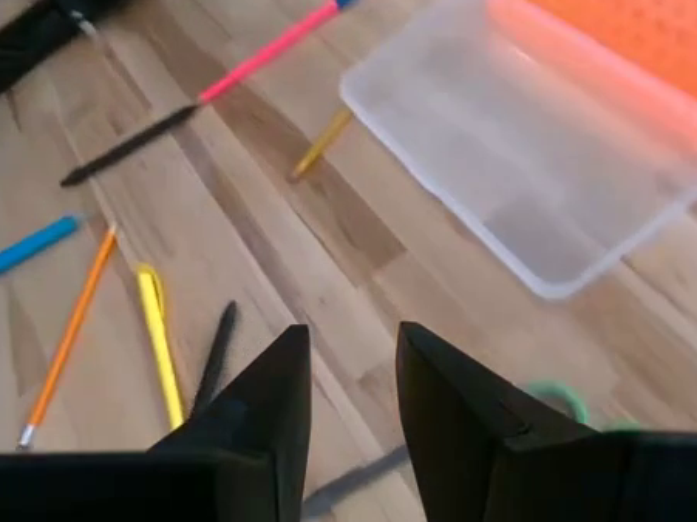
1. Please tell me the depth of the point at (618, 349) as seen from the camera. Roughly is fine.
around 29 cm
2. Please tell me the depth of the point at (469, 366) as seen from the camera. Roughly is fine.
around 8 cm
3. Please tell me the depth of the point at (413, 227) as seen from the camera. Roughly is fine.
around 34 cm
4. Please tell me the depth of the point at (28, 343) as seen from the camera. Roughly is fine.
around 38 cm
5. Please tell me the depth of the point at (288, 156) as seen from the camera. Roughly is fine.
around 39 cm
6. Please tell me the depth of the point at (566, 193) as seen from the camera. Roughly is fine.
around 32 cm
